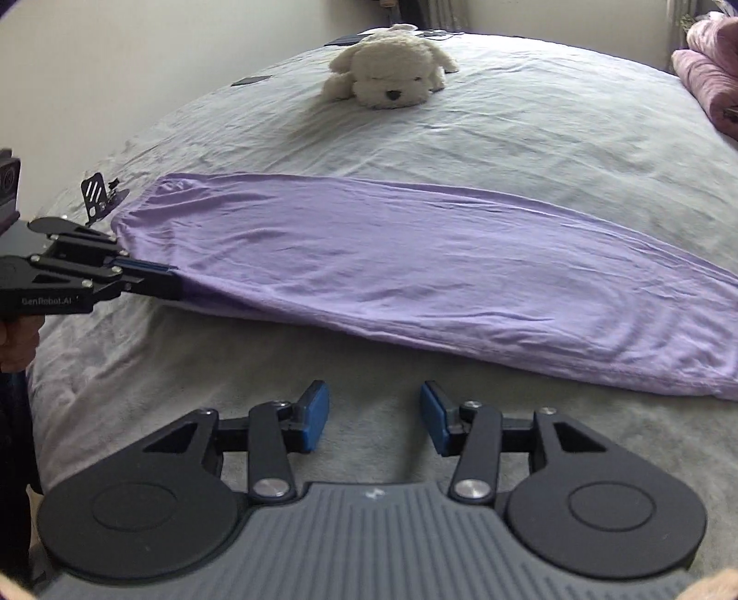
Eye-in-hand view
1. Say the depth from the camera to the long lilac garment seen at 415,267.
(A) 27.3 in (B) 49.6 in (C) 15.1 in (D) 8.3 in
(D)
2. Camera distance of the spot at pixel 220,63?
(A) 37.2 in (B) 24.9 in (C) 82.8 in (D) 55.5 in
(D)
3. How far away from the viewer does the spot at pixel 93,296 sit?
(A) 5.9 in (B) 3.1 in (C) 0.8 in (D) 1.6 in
(A)
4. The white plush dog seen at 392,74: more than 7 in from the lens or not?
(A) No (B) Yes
(B)
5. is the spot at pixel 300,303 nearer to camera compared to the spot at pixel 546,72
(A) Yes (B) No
(A)
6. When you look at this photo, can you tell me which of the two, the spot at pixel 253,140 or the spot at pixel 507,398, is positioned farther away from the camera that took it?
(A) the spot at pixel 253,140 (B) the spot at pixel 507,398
(A)
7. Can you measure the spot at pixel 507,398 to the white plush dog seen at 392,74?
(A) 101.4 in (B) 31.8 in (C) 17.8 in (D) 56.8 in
(C)
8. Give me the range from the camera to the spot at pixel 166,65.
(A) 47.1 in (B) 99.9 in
(A)
